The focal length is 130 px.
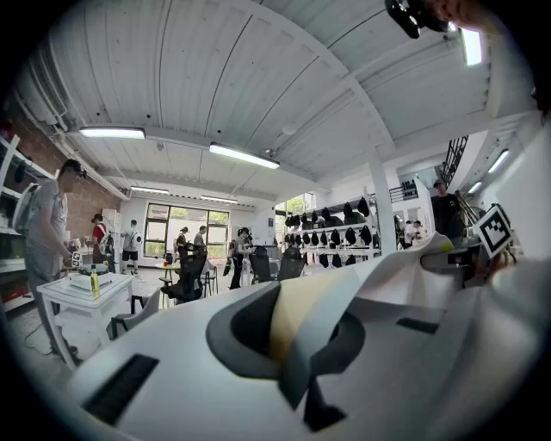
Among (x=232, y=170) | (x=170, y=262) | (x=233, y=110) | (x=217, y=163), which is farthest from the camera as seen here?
(x=232, y=170)

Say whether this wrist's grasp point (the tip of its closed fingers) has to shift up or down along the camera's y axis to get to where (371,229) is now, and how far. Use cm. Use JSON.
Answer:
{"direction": "down", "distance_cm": 9.7}

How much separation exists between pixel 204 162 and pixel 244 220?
2.79 meters

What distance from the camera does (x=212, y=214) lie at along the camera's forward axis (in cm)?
447.9

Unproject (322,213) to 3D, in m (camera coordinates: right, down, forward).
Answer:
(0.799, -0.103, 2.300)

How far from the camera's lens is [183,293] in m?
1.40

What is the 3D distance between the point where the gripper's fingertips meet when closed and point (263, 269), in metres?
1.96

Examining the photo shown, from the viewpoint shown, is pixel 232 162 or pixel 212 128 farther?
pixel 232 162

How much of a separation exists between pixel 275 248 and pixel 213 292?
3634 millimetres

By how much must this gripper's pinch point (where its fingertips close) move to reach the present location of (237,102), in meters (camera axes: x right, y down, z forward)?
(-0.528, -1.525, 1.159)

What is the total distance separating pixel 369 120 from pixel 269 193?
349.3cm

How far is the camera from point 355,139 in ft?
6.06

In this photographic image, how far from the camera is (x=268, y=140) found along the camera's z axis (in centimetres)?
202.5

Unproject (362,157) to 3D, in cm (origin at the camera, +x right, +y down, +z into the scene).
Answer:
(165.7, -122.7, 218.6)

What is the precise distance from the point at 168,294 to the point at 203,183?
2.99 metres

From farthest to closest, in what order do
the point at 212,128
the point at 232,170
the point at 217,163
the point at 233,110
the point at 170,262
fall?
the point at 232,170, the point at 217,163, the point at 170,262, the point at 212,128, the point at 233,110

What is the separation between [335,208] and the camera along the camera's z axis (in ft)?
7.58

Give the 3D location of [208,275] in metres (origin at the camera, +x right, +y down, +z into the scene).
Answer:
(-1.302, 1.054, 2.148)

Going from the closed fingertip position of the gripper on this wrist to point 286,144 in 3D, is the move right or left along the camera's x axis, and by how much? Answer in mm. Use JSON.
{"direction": "right", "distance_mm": 128}

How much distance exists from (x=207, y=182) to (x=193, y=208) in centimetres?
146.8

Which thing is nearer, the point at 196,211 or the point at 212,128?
the point at 212,128

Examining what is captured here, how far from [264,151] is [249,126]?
637 mm

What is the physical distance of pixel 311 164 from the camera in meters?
2.74

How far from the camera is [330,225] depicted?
7.499 feet

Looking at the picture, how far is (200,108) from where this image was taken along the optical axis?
1.25 meters

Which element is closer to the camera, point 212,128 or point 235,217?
point 212,128

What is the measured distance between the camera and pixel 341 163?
8.468 feet
